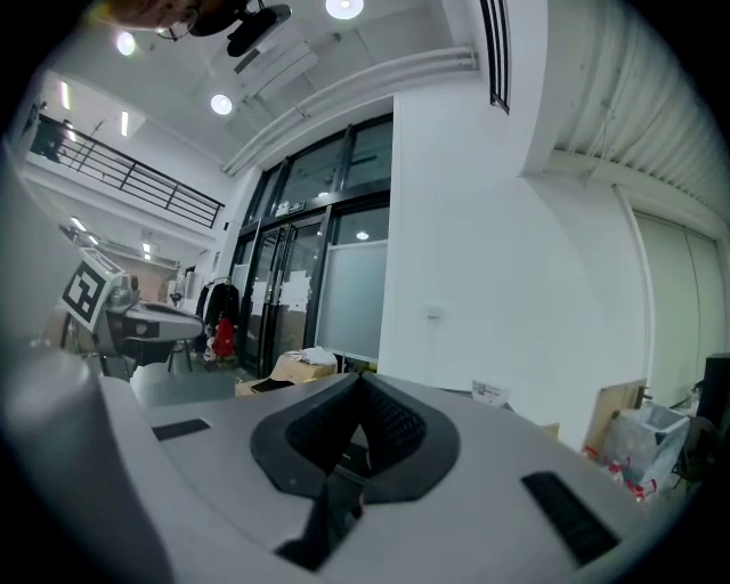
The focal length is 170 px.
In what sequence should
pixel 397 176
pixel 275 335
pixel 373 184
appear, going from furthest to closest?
pixel 275 335
pixel 373 184
pixel 397 176

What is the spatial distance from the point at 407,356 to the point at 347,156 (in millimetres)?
3085

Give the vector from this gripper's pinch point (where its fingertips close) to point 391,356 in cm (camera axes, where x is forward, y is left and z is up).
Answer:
(110.0, -18.8, -44.3)

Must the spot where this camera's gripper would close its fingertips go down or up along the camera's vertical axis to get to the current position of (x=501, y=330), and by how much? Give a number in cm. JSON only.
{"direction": "down", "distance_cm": 21.7}

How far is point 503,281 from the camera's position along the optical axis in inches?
38.93

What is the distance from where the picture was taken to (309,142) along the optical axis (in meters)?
2.94

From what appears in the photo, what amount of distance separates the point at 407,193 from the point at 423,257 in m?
0.65

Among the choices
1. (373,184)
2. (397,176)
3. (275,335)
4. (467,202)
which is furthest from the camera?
(275,335)

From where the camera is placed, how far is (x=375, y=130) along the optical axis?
246.9cm

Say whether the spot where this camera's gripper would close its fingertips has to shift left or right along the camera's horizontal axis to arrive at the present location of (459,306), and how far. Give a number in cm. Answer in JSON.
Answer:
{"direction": "right", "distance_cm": 63.8}

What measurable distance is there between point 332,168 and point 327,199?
92.6cm

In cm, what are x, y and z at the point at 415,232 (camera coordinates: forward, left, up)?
(131.7, -39.1, 46.1)

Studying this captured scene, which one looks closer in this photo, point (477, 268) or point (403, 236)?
point (477, 268)

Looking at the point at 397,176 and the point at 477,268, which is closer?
the point at 477,268

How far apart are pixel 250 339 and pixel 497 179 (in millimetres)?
3741

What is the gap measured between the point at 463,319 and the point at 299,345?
184.7 centimetres

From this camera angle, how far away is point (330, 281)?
204.1cm

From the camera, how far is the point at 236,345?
241.3cm

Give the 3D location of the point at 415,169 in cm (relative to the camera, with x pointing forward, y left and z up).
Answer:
(142.4, -46.7, 115.5)

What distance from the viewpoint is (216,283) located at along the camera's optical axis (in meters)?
2.25

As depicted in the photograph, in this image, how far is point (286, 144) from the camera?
2970mm

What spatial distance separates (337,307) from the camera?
6.337ft

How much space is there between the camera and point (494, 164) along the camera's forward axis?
43.76 inches

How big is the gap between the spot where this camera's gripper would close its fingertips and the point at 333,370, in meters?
1.58

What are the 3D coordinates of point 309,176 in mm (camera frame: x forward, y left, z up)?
(2857, 1105, 2171)

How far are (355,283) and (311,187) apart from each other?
2.12 metres
